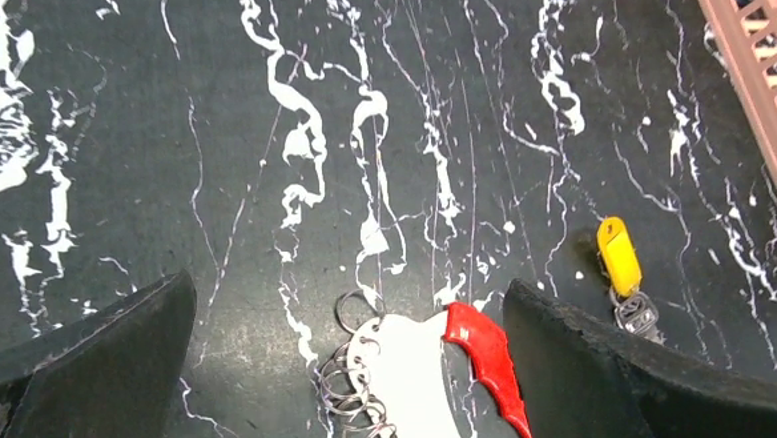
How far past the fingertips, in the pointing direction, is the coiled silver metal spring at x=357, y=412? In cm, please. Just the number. 0.6
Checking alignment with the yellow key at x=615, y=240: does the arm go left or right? right
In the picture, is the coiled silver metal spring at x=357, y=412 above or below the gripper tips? below
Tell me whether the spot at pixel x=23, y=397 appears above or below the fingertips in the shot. below
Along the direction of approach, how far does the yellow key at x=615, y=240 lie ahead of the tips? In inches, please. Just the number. 3.8
